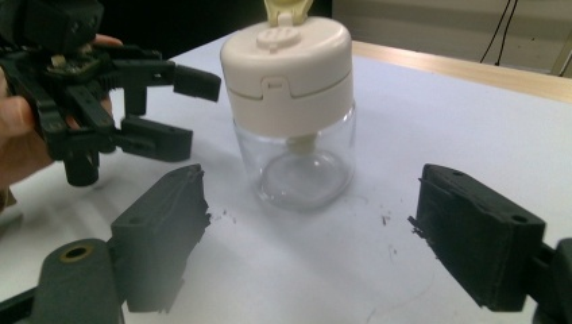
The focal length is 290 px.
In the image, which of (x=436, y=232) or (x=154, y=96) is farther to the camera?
(x=154, y=96)

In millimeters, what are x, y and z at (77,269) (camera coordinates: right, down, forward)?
(-40, 20, 56)

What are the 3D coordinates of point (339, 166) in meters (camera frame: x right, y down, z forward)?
(0.038, 0.003, 0.203)

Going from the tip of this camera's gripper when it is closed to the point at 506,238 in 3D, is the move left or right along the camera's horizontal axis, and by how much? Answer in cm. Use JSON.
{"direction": "right", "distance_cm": 3.9}

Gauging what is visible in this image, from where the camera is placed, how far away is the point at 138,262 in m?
0.07

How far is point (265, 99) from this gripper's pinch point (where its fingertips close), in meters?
0.07

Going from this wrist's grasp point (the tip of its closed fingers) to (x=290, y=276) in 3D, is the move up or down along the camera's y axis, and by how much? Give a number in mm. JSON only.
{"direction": "down", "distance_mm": 61}

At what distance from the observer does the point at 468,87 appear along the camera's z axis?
1.036 feet

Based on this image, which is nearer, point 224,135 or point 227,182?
point 227,182

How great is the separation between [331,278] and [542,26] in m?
1.38

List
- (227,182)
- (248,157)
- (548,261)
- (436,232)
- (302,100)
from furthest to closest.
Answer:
(227,182) > (248,157) > (302,100) > (436,232) > (548,261)

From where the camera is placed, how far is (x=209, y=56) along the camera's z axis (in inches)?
19.34

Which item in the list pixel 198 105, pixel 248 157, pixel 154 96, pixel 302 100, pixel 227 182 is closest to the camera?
pixel 302 100

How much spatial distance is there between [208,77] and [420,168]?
0.19 metres

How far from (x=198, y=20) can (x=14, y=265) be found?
767 millimetres

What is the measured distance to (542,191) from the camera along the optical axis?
0.20m

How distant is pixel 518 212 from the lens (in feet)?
0.22

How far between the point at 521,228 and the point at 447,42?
149.2cm

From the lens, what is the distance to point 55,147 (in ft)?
0.50

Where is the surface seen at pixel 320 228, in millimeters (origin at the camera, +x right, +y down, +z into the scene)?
(24, 46, 202)

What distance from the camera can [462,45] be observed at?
4.088ft

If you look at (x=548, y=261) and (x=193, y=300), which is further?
(x=193, y=300)

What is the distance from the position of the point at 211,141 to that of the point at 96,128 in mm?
147

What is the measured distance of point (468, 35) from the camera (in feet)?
3.97

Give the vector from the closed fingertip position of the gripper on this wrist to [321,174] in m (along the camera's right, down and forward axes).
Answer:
(0.016, 0.000, 0.087)

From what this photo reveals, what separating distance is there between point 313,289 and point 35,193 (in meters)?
0.28

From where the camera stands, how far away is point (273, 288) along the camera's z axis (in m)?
0.17
